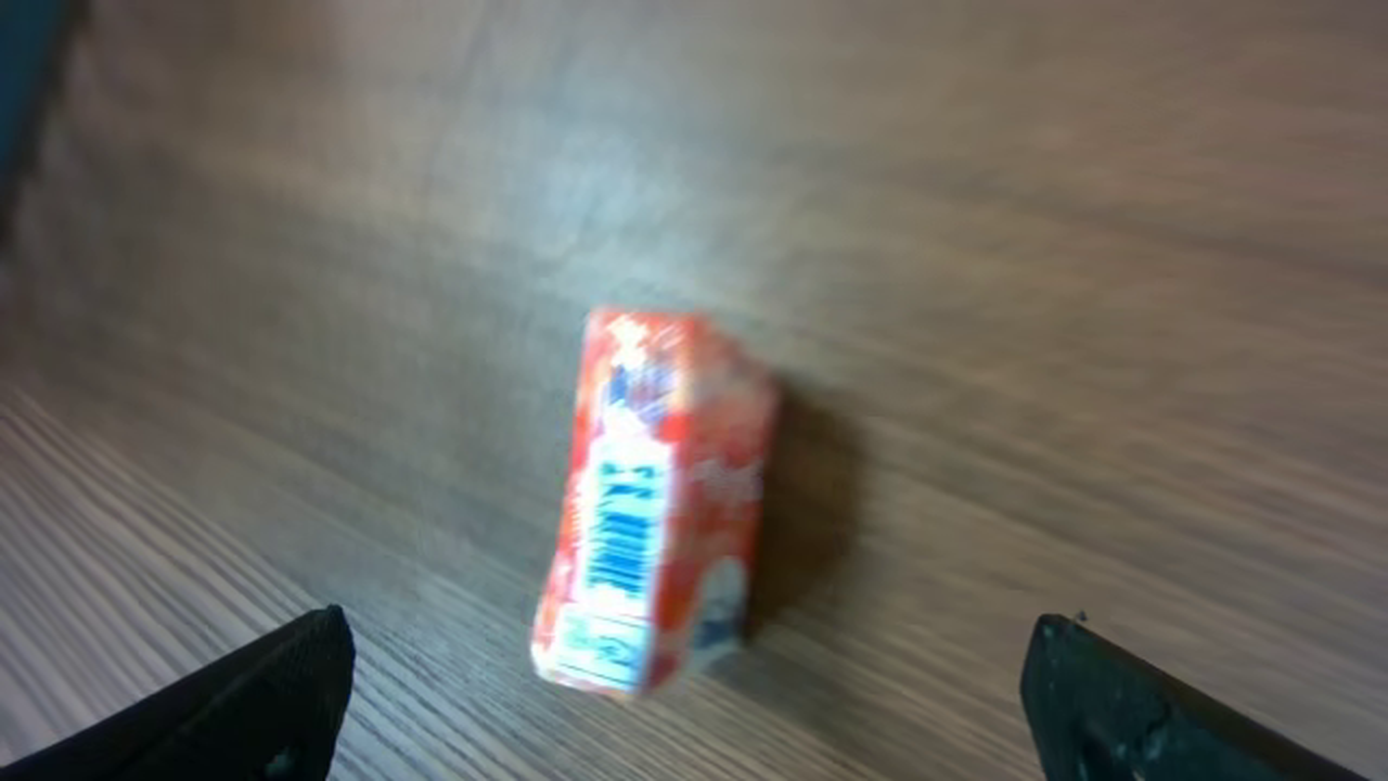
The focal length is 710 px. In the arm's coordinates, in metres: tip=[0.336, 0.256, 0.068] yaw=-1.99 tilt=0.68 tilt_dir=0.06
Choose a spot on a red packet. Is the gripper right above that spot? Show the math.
Red packet: at (643, 599)
Spot straight below the gripper: (806, 585)
Error right in the picture ≈ -0.020 m
Error up in the picture ≈ 0.001 m
Picture right, in the arm's axes = (cos(yaw), sin(yaw)) = (cos(-1.99), sin(-1.99)) = (-0.407, -0.913)
Picture up, in the arm's axes = (-sin(yaw), cos(yaw)) = (0.913, -0.407)
Move = error right × picture right + error up × picture up = -0.020 × (-0.407, -0.913) + 0.001 × (0.913, -0.407) = (0.009, 0.018) m
Goal = tip + move = (0.336, 0.256) + (0.009, 0.018) = (0.345, 0.274) m
Length of the move = √(0.009² + 0.018²) = 0.02012 m
Lined up (within 0.02 m)? 0.02012 ≥ 0.02, so no
